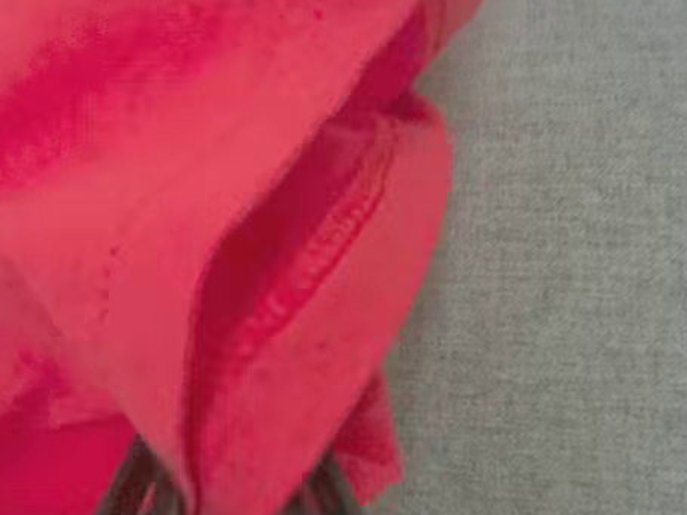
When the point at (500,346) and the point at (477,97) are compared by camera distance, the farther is the point at (477,97).
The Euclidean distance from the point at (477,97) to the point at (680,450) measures 79 mm.
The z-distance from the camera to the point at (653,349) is 138 mm.
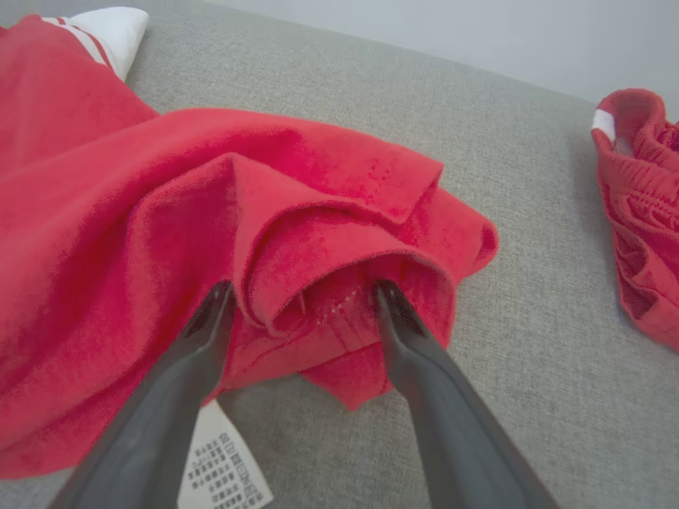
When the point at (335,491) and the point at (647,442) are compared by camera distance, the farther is the point at (647,442).
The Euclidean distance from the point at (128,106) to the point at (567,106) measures 281 mm.
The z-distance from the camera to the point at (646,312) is 143 mm.
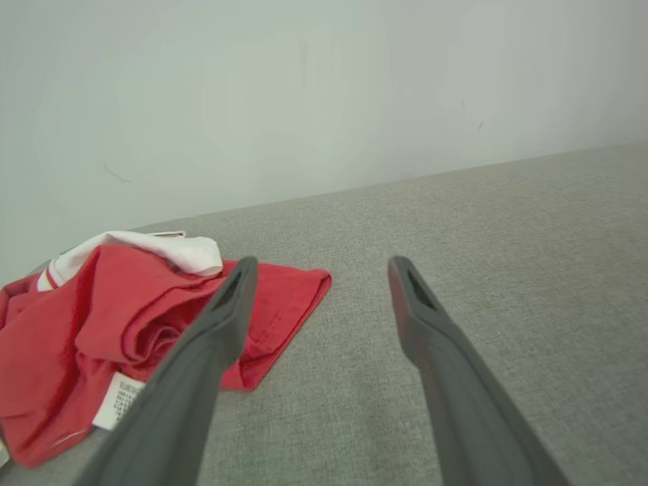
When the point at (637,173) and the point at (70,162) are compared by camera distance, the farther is the point at (70,162).
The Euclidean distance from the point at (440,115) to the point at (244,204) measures 337 mm.
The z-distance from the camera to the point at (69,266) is 198 mm.
